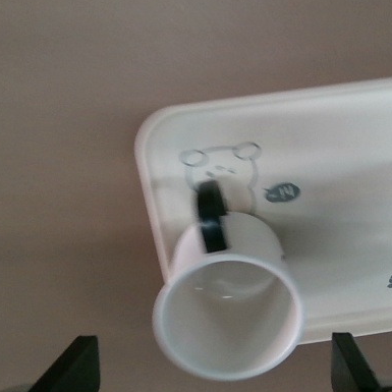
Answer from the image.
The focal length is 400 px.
The arm brings its fingertips to the tray at (342, 139) by translating the gripper 8.7 centimetres right, 9.2 centimetres up and 14.9 centimetres forward.
Only counting the approach direction, the cup at (228, 317) is forward of the fingertip plane by 15.1 centimetres.
